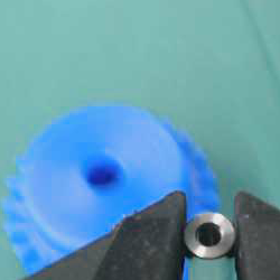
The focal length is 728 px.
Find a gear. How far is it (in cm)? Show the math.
Pixel: (78, 190)
Opposite edges: (3, 208), (195, 143)
Span in pixels = √((195 - 3)² + (208 - 143)²) = 203 px
True span ≈ 7.6 cm
Distance = focal length × true span / span in pixels = 728 × 7.6 / 203 = 27.3 cm
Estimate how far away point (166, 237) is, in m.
0.121
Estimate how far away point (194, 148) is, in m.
0.281
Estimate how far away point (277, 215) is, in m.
0.134
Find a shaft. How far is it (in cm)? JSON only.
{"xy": [208, 235], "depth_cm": 14.6}
